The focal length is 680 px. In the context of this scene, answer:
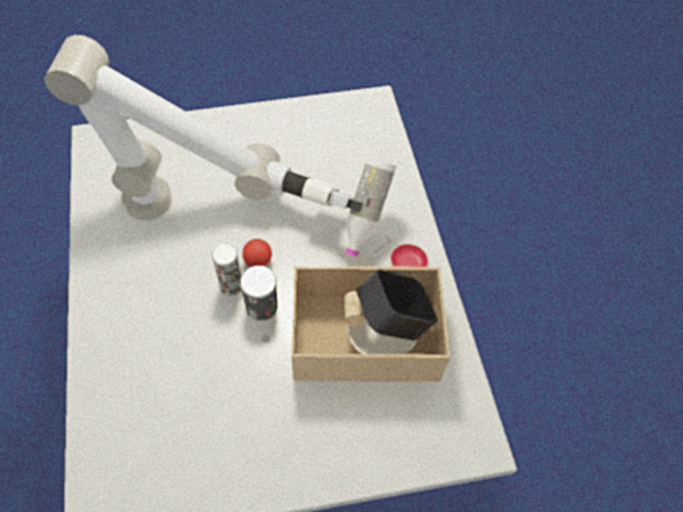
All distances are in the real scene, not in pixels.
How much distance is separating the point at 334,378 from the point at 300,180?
44.1 centimetres

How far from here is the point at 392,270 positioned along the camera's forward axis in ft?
4.58

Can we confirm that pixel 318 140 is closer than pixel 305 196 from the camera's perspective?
No

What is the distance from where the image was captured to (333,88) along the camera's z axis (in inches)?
113.07

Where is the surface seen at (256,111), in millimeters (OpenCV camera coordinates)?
(-224, -380, 1781)

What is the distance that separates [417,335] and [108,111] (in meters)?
0.76

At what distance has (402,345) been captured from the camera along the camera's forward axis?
1.42m

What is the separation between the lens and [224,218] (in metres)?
1.59

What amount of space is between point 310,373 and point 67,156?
69.00 inches

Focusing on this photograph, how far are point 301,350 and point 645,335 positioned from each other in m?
1.40

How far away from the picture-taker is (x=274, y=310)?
1.44 m

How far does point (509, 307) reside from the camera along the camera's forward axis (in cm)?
233.0

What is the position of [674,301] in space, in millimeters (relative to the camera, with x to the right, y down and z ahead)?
(1136, 155, 2364)

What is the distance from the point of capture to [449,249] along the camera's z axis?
245.1cm

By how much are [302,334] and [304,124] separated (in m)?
0.60

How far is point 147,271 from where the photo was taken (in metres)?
1.51

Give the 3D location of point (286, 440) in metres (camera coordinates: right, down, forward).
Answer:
(-0.106, 0.358, 1.314)

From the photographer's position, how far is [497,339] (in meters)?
2.26

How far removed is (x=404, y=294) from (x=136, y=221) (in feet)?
2.14
